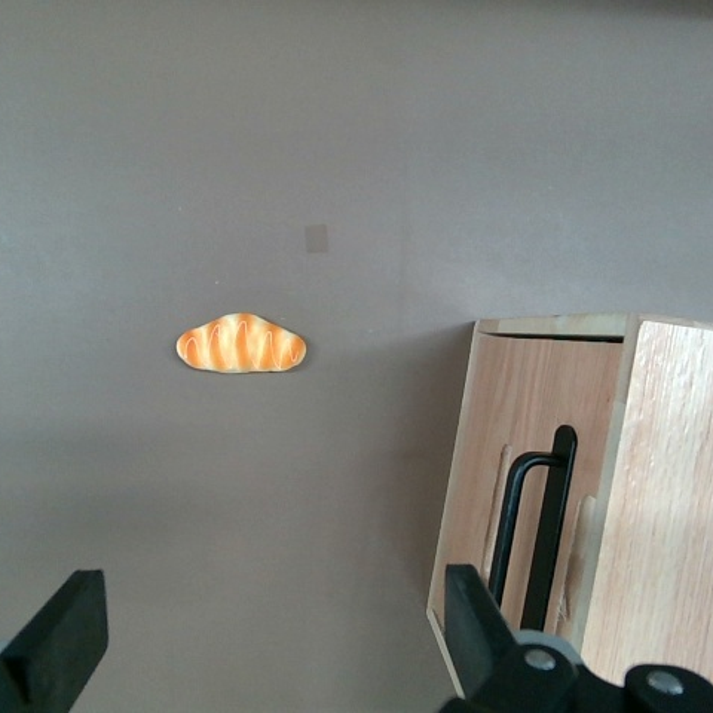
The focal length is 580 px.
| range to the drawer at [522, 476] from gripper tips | 25.9 centimetres |
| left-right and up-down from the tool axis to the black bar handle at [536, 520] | right by 17.3 centimetres / down by 10.0 centimetres |
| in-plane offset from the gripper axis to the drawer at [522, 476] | right by 14.9 centimetres / down by 5.5 centimetres |
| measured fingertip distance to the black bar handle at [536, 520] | 30.9 centimetres |
